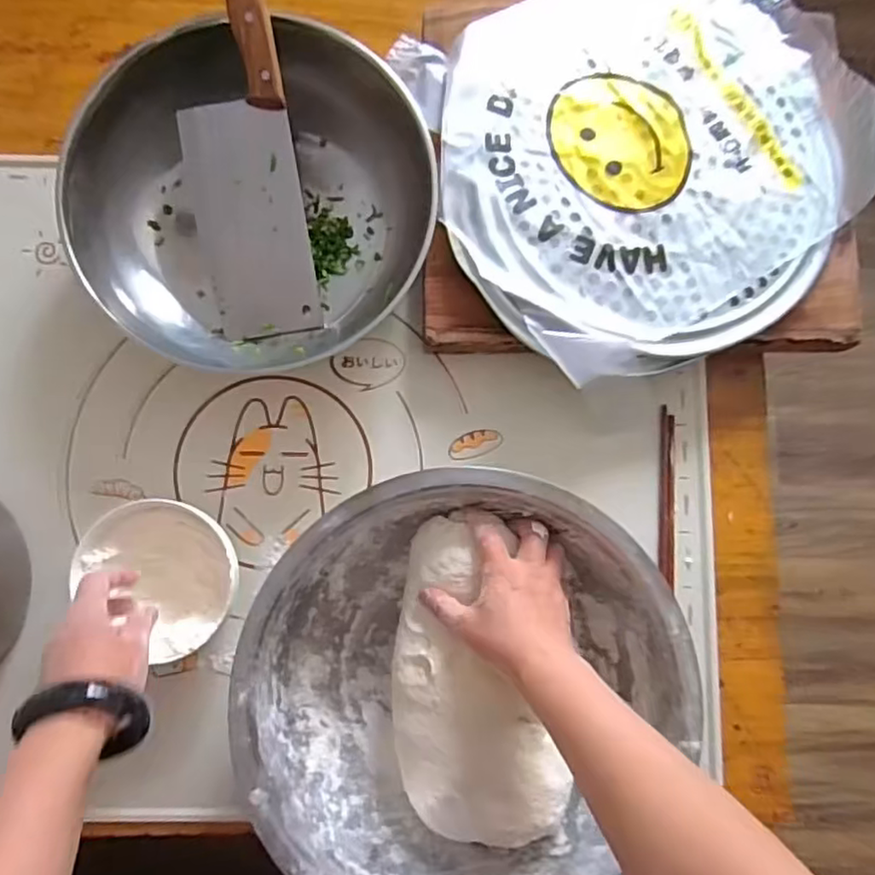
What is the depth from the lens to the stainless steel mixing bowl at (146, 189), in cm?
56.2
